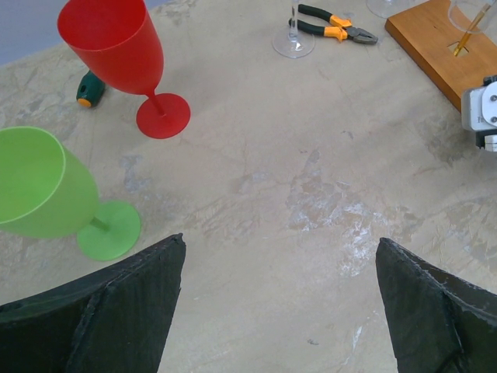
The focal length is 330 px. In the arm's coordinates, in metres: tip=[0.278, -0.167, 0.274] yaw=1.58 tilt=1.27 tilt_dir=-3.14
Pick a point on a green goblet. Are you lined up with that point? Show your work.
Green goblet: at (31, 194)
Spot straight below the gripper: (285, 302)
Error right in the picture: about -0.239 m
Error up in the picture: about 0.084 m
Picture right, in the arm's axes = (cos(yaw), sin(yaw)) = (cos(1.58), sin(1.58)) = (-0.009, 1.000)
Picture up, in the arm's axes = (-sin(yaw), cos(yaw)) = (-1.000, -0.009)
Move = error right * picture right + error up * picture up = -0.239 * (-0.009, 1.000) + 0.084 * (-1.000, -0.009) = (-0.082, -0.240) m
New position = tip + move = (0.278, -0.167) + (-0.082, -0.240) = (0.196, -0.407) m
Distance to move = sqrt((-0.082)^2 + (-0.240)^2) = 0.254 m
Lined up (within 0.02 m)? 0.254 >= 0.02, so no
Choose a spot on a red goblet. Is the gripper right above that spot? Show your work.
Red goblet: at (107, 31)
Spot straight below the gripper: (285, 302)
Error right in the picture: about -0.191 m
Error up in the picture: about 0.255 m
Picture right, in the arm's axes = (cos(yaw), sin(yaw)) = (cos(1.58), sin(1.58)) = (-0.009, 1.000)
Picture up, in the arm's axes = (-sin(yaw), cos(yaw)) = (-1.000, -0.009)
Move = error right * picture right + error up * picture up = -0.191 * (-0.009, 1.000) + 0.255 * (-1.000, -0.009) = (-0.253, -0.193) m
New position = tip + move = (0.278, -0.167) + (-0.253, -0.193) = (0.025, -0.360) m
Distance to move = sqrt((-0.253)^2 + (-0.193)^2) = 0.318 m
Lined up (within 0.02 m)? 0.318 >= 0.02, so no
